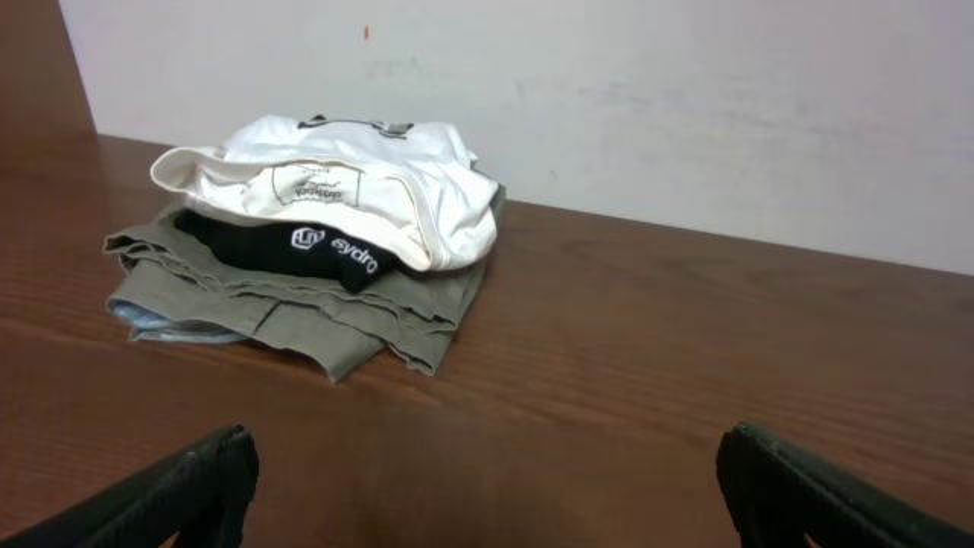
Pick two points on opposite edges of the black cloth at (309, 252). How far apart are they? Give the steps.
Actual size ≈ 15.1 cm
Edges: (174, 224), (389, 269)
Size in pixels = √((389 - 174)² + (269 - 224)²) = 220 px
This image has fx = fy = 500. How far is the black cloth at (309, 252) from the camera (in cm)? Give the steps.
Distance = focal length · actual size / size in pixels = 500 · 15.1 / 220 = 34.3 cm
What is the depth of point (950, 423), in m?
0.370
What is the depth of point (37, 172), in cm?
51.0
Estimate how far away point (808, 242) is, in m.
0.606
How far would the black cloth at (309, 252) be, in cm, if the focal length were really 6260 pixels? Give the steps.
Distance = focal length · actual size / size in pixels = 6260 · 15.1 / 220 = 429.7 cm
